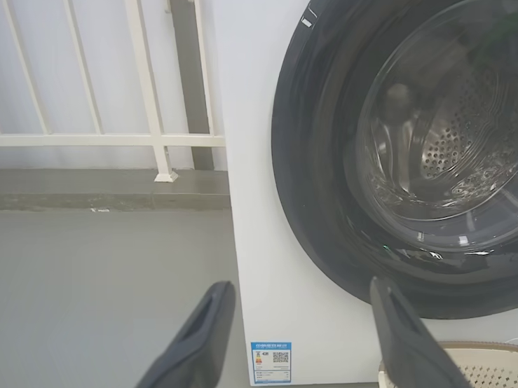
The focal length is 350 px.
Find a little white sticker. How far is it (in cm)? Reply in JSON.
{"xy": [270, 359], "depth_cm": 55.0}
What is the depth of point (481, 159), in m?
0.46
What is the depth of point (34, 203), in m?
1.06
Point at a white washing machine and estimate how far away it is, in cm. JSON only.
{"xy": [463, 116], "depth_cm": 42.9}
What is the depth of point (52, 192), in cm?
106.2
